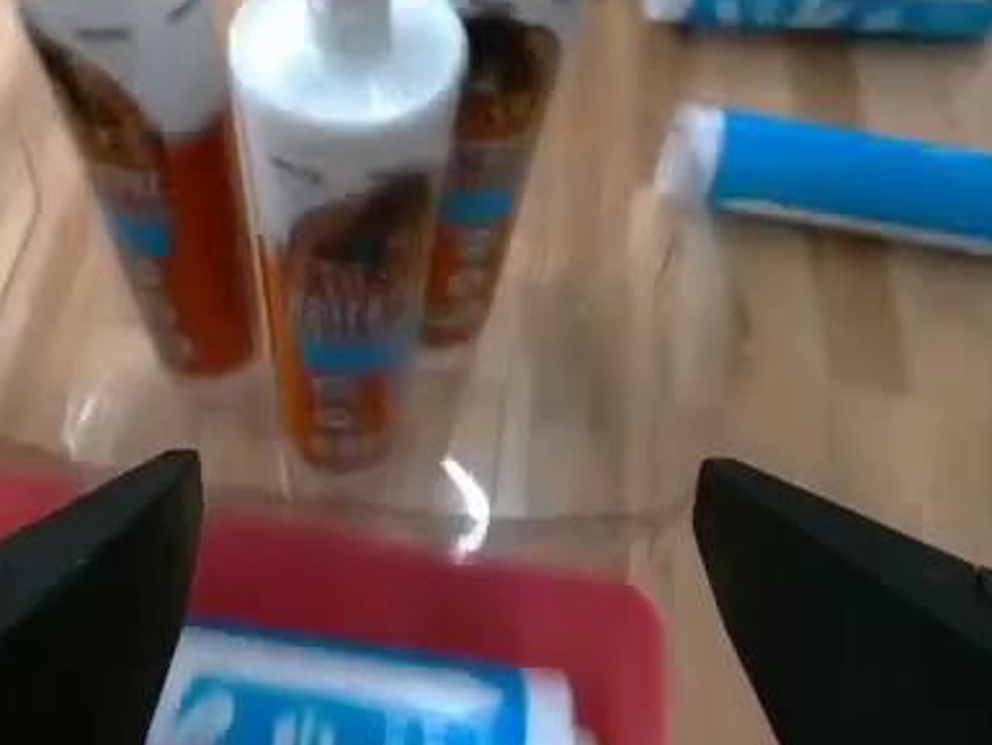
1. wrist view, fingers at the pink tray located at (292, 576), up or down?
down
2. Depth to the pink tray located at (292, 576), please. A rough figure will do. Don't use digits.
twenty-nine centimetres
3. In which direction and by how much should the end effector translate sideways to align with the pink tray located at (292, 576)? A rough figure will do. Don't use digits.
left five centimetres
